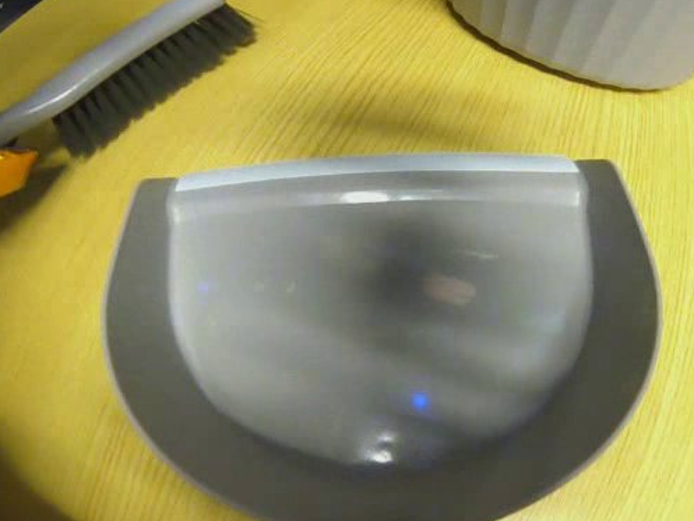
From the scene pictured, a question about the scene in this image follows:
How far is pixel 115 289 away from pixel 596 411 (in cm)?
18.9

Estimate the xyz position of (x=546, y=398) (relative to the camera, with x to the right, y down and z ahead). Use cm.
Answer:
(7.8, 5.9, 15.3)

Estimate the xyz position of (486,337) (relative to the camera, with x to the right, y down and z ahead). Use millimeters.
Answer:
(56, 34, 171)

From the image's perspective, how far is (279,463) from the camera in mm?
149

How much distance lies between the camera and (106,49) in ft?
0.74

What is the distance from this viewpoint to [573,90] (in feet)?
0.91

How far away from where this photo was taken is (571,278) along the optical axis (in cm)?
17.1

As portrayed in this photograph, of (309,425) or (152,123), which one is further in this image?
(152,123)

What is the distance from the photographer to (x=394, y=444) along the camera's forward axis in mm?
156

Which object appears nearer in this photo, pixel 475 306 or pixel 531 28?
pixel 475 306

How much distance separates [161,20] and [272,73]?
9.5cm

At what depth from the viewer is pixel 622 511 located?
163 mm

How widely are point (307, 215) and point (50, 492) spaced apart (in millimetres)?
236

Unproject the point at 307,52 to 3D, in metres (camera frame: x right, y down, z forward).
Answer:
(-0.031, -0.180, 0.305)

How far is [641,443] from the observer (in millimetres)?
177

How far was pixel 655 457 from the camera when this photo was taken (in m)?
0.17

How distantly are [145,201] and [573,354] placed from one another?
0.20 m

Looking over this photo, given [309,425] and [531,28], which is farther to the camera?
[531,28]

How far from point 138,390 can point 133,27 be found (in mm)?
255

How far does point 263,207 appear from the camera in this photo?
192 mm

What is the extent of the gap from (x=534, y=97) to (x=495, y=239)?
169 mm
